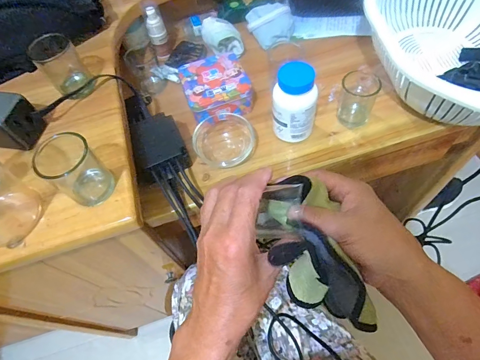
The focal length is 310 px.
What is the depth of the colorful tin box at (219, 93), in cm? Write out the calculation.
Opposite edges: (185, 98), (250, 79)
True size ≈ 10.9 cm
Apparent size = √((250 - 185)² + (98 - 79)²) = 68 px
Distance from the camera = focal length · true size / apparent size = 310 · 10.9 / 68 = 49.7 cm
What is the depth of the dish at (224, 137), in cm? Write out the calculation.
Opposite edges: (192, 140), (256, 140)
True size ≈ 9.7 cm
Apparent size = 256 - 192 = 64 px
Distance from the camera = focal length · true size / apparent size = 310 · 9.7 / 64 = 47.0 cm
